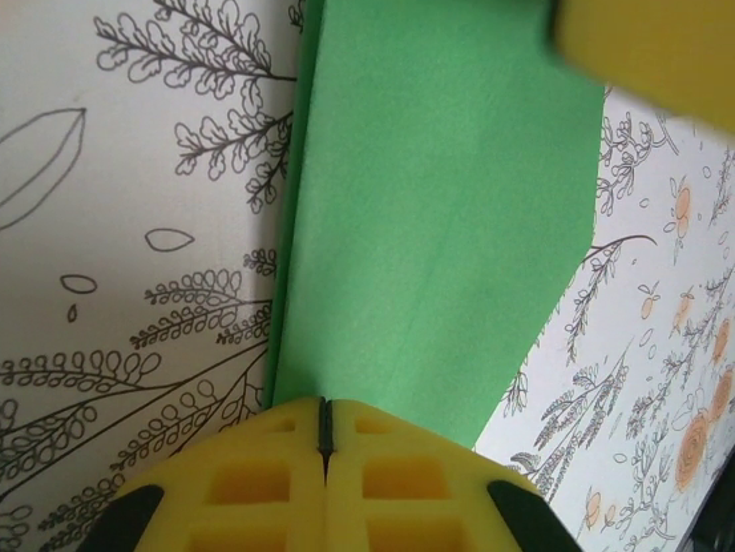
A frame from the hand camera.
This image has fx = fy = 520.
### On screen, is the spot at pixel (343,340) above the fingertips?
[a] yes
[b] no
a

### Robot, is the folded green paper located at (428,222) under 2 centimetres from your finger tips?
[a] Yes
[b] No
b

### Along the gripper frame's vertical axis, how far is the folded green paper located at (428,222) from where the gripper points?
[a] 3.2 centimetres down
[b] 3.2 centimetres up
b

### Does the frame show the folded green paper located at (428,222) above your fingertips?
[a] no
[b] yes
b

